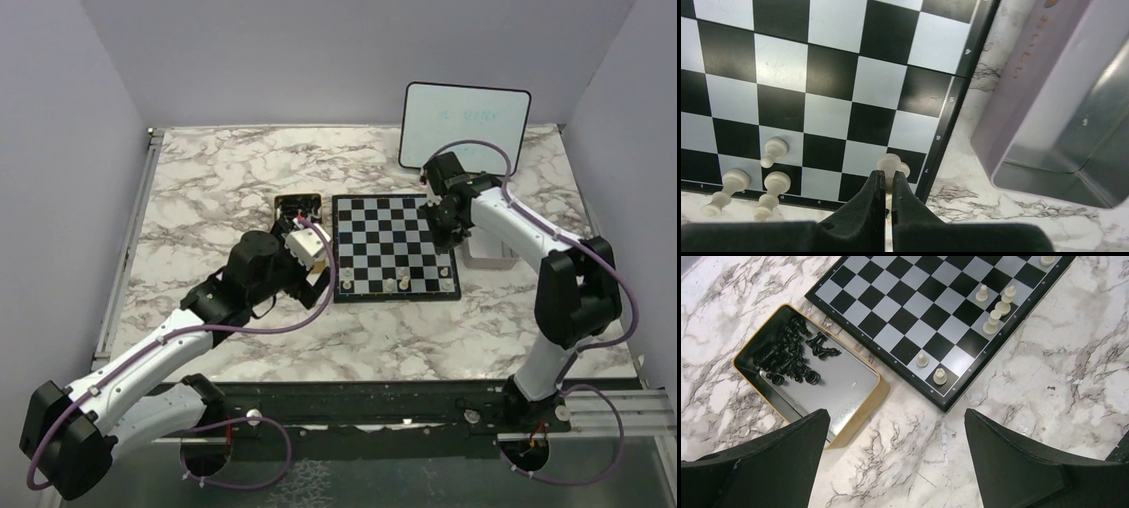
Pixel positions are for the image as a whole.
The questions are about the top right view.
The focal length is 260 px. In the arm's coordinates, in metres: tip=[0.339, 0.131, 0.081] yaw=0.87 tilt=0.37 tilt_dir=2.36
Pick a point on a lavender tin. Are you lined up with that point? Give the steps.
Lavender tin: pixel (1055, 101)
Spot straight below the gripper: (890, 163)
Offset right in the picture ≈ 0.130 m
Offset up in the picture ≈ 0.019 m
Picture right, in the arm's axes = (cos(yaw), sin(yaw)) = (cos(0.87), sin(0.87)) = (0.645, 0.764)
Picture up, in the arm's axes = (-sin(yaw), cos(yaw)) = (-0.764, 0.645)
Move = offset right × picture right + offset up × picture up = 0.130 × (0.645, 0.764) + 0.019 × (-0.764, 0.645) = (0.069, 0.112) m
Target = tip + move = (0.339, 0.131) + (0.069, 0.112) = (0.408, 0.243) m
Length of the move = √(0.069² + 0.112²) = 0.132 m
Lined up (within 0.02 m)? 0.132 ≥ 0.02, so no
